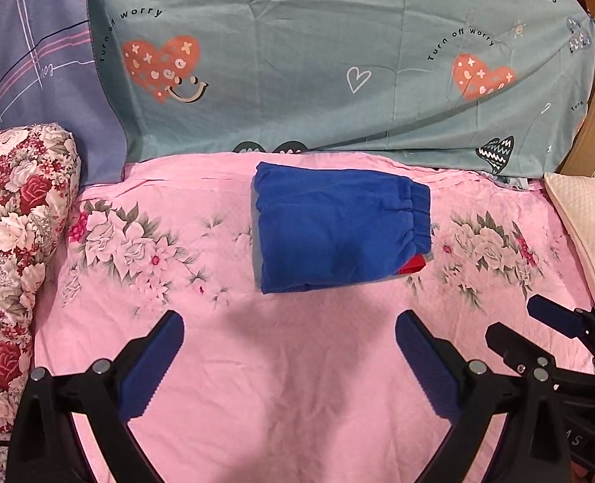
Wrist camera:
Operator: Find which of the pink flowered sheet at 288,393 and the teal hanging cloth at 331,74 lies farther from the camera.
Robot: the teal hanging cloth
Operator: Please report the distance between the lens and the point at 352,27.
Robot: Close to 12.1 in.
Operator: Does the gap between the lens and the point at 251,124 exceed 38 in? Answer yes or no.
Robot: No
Operator: The point at 381,43 is how far from the camera?
Robot: Close to 12.9 in.
Operator: Judging by depth only, is the point at 509,177 nearer to the viewer than the point at 341,61? Answer yes or no.
Robot: No
